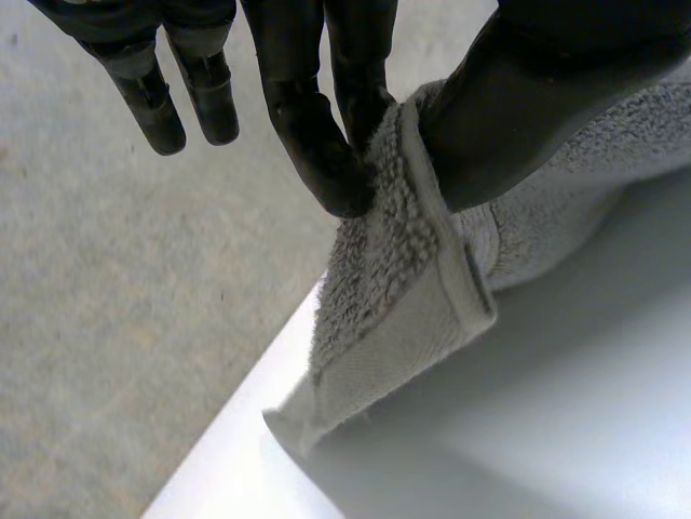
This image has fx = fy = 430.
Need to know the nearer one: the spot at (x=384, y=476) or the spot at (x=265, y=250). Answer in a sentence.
The nearer to the camera, of the spot at (x=384, y=476) and the spot at (x=265, y=250), is the spot at (x=384, y=476).

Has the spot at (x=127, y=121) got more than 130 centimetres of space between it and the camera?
No

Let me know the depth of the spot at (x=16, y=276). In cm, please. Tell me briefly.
The depth of the spot at (x=16, y=276) is 48.6 centimetres.

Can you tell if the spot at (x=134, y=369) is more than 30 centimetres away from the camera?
Yes

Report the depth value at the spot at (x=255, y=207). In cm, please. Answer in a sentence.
From the lens, the spot at (x=255, y=207) is about 63.4 centimetres away.

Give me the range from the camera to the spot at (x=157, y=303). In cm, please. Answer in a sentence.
The spot at (x=157, y=303) appears at a camera distance of 55.8 centimetres.

